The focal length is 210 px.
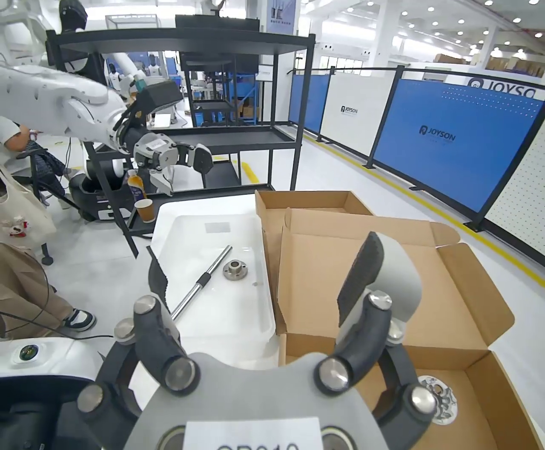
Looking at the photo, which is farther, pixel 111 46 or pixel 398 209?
pixel 398 209

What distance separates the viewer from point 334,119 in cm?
264.3

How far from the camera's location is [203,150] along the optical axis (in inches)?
16.42

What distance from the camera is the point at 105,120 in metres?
0.361

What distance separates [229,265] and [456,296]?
1.378ft

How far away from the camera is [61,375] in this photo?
0.463 m

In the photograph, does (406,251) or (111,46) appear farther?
(111,46)

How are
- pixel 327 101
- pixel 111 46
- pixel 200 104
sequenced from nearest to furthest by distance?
pixel 111 46 → pixel 200 104 → pixel 327 101

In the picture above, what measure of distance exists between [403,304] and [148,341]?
0.093 m

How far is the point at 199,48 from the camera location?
70.1 centimetres

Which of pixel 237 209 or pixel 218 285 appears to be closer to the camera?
pixel 218 285

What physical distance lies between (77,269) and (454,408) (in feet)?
5.458

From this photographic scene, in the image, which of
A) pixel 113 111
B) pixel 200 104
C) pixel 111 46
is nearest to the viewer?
pixel 113 111

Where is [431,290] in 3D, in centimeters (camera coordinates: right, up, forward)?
(28.1, -12.0, 33.6)

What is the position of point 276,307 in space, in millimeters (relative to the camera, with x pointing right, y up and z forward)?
(15, -126, 295)

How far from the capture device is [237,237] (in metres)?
0.530

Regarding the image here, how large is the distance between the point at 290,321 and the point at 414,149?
224.6 centimetres

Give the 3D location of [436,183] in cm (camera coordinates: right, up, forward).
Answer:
(155.3, 32.9, 179.3)

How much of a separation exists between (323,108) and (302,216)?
2842mm

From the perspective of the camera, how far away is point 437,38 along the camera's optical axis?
3.526 m

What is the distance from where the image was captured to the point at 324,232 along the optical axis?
434mm

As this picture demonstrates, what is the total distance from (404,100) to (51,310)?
2799mm

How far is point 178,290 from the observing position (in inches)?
16.25
